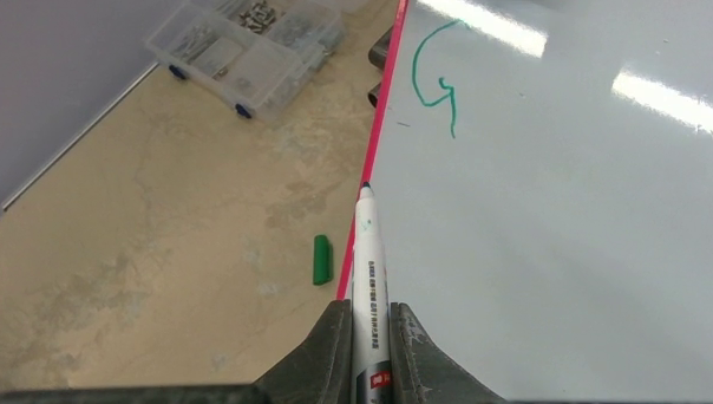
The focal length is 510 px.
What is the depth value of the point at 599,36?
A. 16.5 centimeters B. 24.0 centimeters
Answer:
B
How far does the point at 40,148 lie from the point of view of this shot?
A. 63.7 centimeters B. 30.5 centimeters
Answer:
A
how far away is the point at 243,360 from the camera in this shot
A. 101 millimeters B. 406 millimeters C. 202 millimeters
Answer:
B
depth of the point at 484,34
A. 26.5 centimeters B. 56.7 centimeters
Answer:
A
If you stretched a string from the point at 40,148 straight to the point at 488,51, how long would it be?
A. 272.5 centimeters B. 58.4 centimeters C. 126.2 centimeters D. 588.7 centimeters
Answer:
B
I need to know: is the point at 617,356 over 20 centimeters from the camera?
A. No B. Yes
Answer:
B
